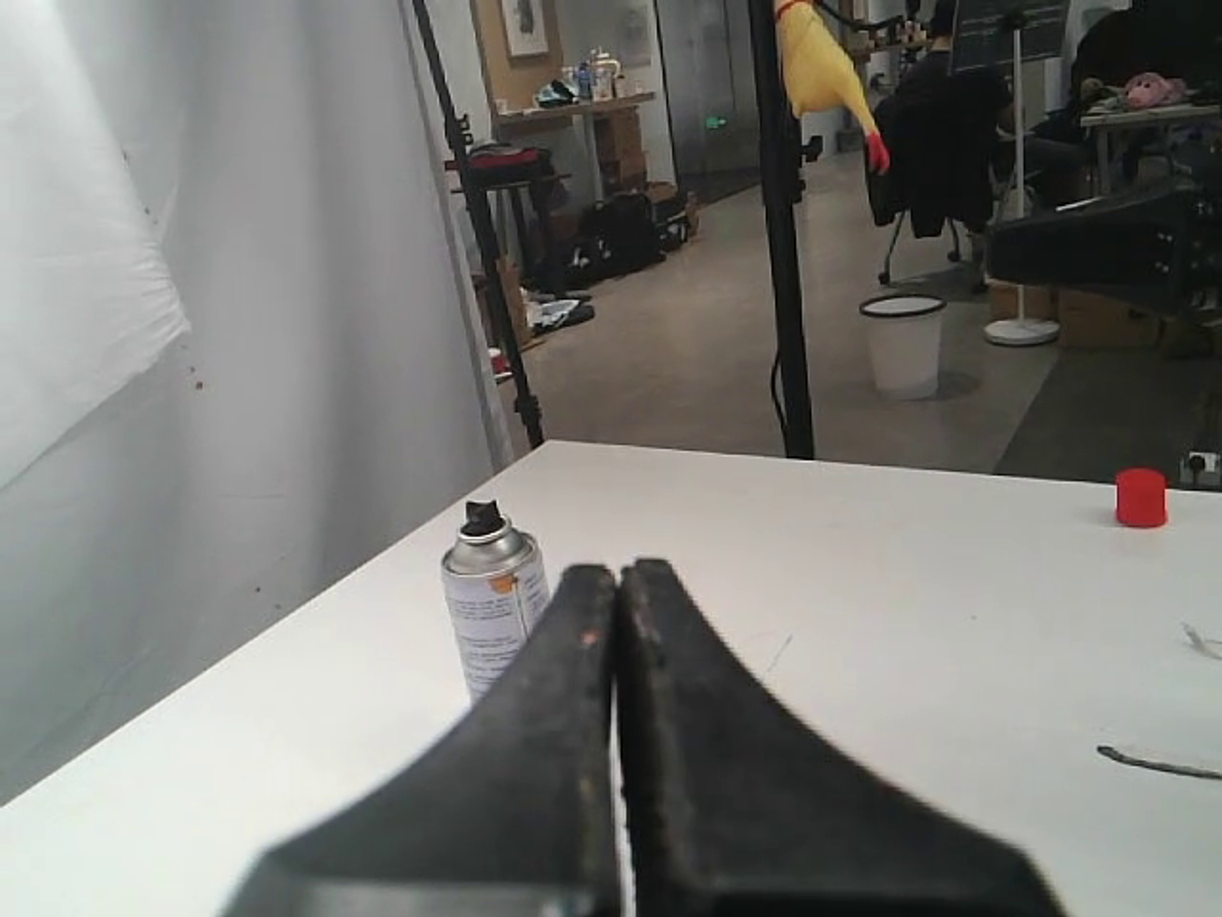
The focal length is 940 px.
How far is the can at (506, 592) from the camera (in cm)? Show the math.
Physical span ≈ 5.9 cm
Edge pixels: (447, 606), (547, 583)
Apparent span = √((547 - 447)² + (606 - 583)²) = 103 px
Depth = focal length × physical span / apparent span = 940 × 5.9 / 103 = 53.8 cm
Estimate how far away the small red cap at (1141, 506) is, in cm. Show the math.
Physical span ≈ 4.5 cm
Edge pixels: (1141, 469), (1141, 528)
Apparent span = 528 - 469 = 59 px
Depth = focal length × physical span / apparent span = 940 × 4.5 / 59 = 71.7 cm
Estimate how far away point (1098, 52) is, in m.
4.291
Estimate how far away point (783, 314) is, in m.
1.240
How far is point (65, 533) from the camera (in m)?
0.939
